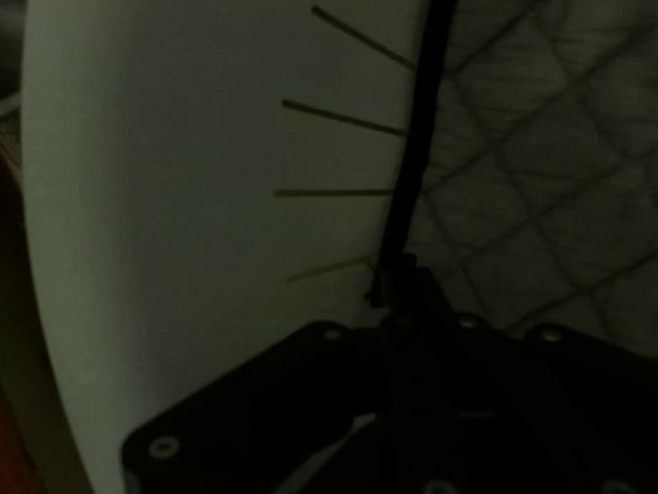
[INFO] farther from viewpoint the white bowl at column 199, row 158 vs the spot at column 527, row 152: spot at column 527, row 152
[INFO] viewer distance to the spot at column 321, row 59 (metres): 0.163
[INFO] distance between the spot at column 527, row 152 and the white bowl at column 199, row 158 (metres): 0.111
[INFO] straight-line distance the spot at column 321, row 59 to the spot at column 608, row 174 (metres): 0.101
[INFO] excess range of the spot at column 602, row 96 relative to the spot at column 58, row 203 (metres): 0.036
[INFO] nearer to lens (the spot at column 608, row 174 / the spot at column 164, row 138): spot at column 164, row 138
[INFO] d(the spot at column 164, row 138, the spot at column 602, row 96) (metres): 0.137
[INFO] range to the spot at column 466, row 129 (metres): 0.186
